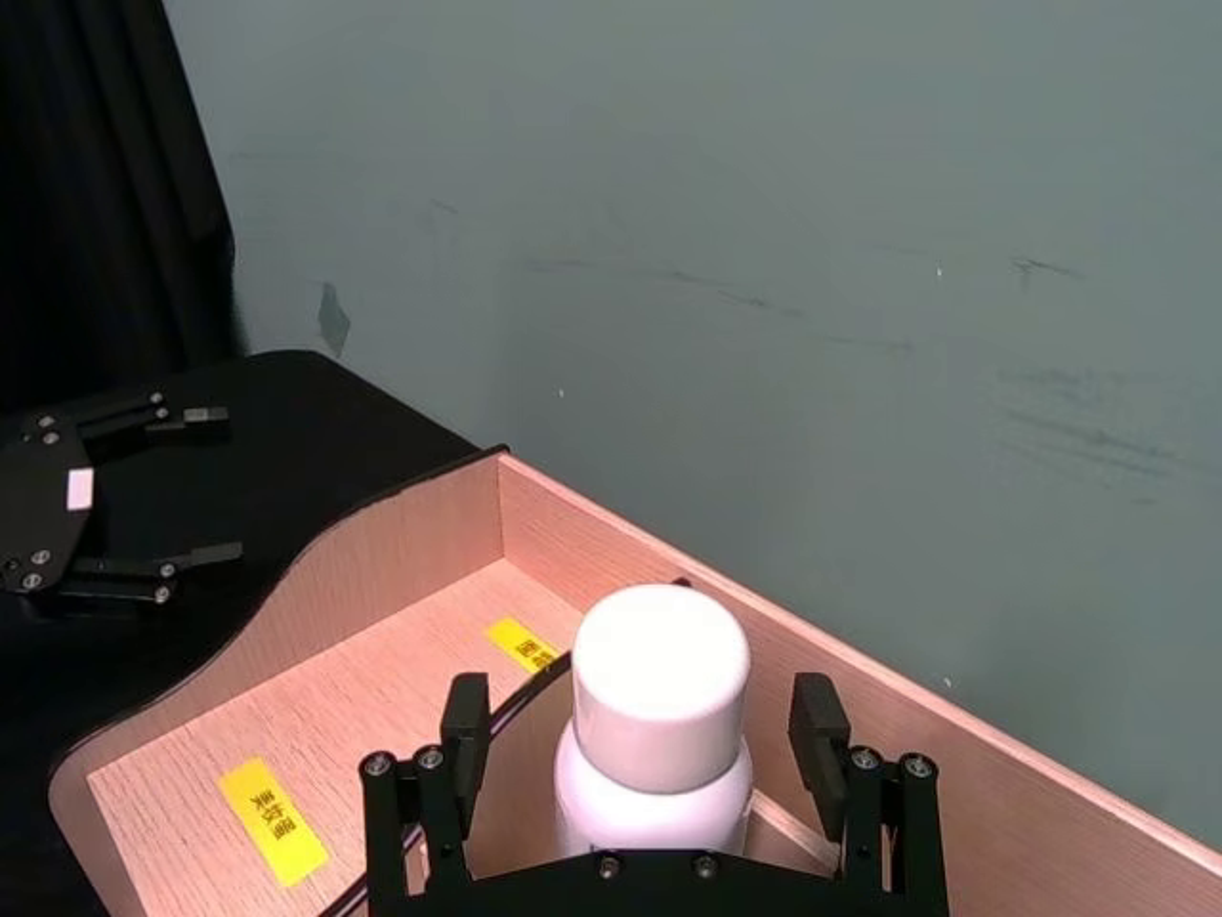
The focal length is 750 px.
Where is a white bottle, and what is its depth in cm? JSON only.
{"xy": [652, 755], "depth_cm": 14.2}
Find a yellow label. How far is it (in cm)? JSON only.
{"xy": [273, 822], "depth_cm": 22.9}
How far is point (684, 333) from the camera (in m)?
0.42
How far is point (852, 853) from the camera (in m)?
0.12
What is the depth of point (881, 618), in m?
0.39
